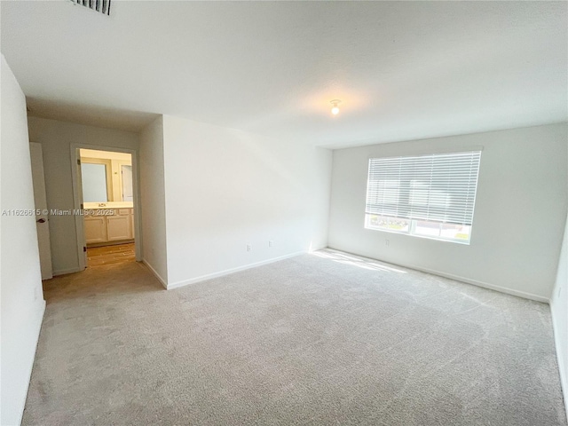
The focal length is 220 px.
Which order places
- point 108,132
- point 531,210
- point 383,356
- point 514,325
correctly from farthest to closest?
point 108,132, point 531,210, point 514,325, point 383,356

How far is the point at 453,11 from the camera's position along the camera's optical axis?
116cm

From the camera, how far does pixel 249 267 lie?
4090 mm

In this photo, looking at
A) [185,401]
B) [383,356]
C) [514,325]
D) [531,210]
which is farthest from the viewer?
[531,210]

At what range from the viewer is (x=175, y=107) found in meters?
2.69

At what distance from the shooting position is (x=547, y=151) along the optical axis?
2957mm

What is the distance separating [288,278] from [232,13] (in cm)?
330

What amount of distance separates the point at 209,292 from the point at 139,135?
10.0 feet

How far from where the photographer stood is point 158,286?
10.7 ft

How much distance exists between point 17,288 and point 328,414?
7.91ft

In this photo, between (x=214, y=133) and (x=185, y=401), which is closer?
(x=185, y=401)

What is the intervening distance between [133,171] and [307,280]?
363 cm

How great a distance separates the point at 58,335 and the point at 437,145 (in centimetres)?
561

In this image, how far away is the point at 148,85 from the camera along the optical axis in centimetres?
210

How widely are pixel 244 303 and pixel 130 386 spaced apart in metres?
1.36

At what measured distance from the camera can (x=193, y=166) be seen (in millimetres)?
3273

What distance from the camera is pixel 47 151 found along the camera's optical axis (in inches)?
132

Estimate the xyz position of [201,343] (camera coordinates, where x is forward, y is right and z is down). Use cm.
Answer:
(211, -78, 122)

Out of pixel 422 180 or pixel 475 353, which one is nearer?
pixel 475 353

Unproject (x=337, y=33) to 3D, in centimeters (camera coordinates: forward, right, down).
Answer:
(134, 32, -107)

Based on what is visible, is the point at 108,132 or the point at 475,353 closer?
the point at 475,353

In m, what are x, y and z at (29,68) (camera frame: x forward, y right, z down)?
(1.83, -2.07, -1.18)

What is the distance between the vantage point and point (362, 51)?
151 cm
